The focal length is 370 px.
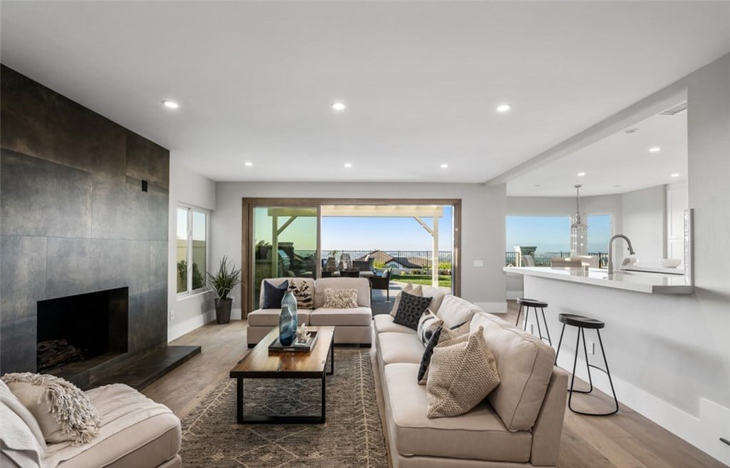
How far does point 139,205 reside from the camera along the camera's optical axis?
4.19 m

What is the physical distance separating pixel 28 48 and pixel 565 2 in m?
3.16

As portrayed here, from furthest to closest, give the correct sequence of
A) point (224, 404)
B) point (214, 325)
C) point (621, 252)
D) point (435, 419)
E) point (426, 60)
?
1. point (621, 252)
2. point (214, 325)
3. point (224, 404)
4. point (426, 60)
5. point (435, 419)

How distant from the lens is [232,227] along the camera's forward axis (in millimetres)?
6953

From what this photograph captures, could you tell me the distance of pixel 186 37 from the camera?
7.18 ft

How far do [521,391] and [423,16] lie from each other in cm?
201

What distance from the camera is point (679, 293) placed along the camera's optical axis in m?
2.58

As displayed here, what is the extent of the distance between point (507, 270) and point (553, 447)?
352cm

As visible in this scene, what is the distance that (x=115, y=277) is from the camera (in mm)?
3752

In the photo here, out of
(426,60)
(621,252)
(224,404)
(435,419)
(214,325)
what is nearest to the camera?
(435,419)

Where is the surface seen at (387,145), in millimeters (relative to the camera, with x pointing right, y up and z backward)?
(276, 1080, -4535)

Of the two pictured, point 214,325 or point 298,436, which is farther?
point 214,325

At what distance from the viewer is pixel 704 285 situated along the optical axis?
8.16 ft

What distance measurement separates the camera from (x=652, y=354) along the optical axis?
290 cm

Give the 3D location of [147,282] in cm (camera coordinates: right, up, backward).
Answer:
(-256, -56, -434)

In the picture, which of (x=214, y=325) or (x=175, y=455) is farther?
(x=214, y=325)

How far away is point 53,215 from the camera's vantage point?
2.96 metres

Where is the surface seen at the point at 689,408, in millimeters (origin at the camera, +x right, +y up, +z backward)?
(2250, -1210, -2566)

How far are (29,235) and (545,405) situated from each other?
11.9ft

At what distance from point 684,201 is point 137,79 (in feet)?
29.3

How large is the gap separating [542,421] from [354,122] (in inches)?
114

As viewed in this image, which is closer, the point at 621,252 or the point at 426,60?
the point at 426,60

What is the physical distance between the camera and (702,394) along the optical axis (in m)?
2.47
